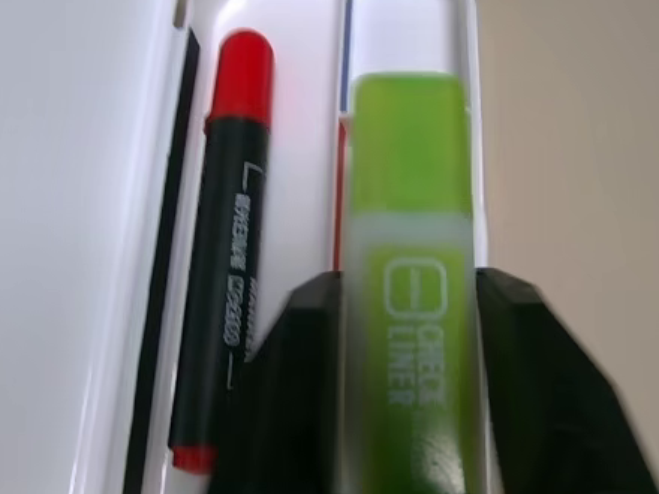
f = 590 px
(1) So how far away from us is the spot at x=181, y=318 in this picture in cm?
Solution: roughly 16.0 centimetres
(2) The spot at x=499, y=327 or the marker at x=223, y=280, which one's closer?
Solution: the spot at x=499, y=327
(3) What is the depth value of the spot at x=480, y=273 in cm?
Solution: roughly 11.8 centimetres
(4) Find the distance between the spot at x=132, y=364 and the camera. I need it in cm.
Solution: roughly 15.5 centimetres
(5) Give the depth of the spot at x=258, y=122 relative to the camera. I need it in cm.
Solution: roughly 17.2 centimetres
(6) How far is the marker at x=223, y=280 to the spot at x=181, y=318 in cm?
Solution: roughly 1.8 centimetres
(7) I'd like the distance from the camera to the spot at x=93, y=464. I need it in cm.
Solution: roughly 14.5 centimetres
